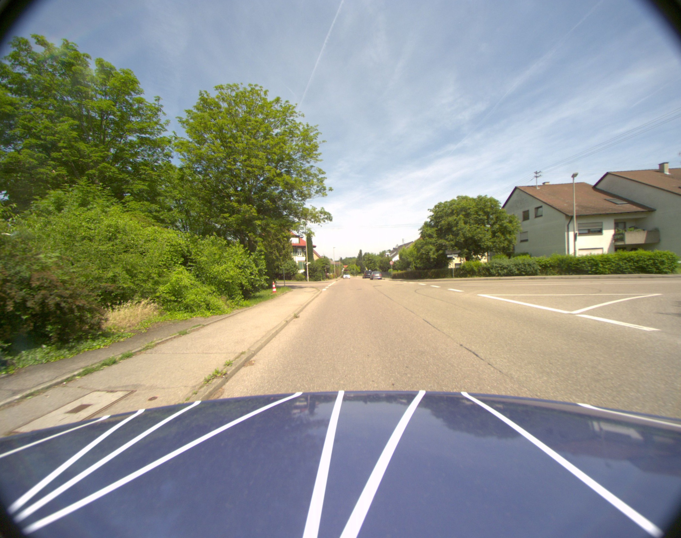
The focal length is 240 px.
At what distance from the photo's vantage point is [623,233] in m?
24.2

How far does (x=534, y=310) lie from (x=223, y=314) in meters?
10.3

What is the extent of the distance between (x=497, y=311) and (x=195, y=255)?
11.5 m

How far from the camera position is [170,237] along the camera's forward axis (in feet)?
29.9

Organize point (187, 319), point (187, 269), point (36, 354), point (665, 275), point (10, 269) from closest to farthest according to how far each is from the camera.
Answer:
point (10, 269), point (36, 354), point (187, 319), point (187, 269), point (665, 275)

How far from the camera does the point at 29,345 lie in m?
3.98

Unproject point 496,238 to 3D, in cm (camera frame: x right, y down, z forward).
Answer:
(1724, -375, 2673)

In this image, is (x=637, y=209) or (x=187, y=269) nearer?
(x=187, y=269)

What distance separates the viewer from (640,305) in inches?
301

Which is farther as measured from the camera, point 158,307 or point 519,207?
point 519,207

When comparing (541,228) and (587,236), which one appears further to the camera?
(541,228)

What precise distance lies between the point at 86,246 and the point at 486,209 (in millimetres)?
29541

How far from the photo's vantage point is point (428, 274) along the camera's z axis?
27.8 metres

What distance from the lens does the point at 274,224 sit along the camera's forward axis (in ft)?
57.2

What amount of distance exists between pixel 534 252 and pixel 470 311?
29.4 m

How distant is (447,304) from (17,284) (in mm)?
11161

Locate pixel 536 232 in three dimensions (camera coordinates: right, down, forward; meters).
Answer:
(23.97, -4.85, 29.48)

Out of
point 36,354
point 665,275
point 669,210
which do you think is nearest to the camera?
point 36,354

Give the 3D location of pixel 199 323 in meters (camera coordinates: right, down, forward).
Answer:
(-4.18, 1.51, 7.03)

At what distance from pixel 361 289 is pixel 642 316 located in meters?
13.5

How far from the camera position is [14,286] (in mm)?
3529

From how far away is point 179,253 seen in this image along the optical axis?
9.93 metres

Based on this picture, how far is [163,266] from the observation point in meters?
8.51
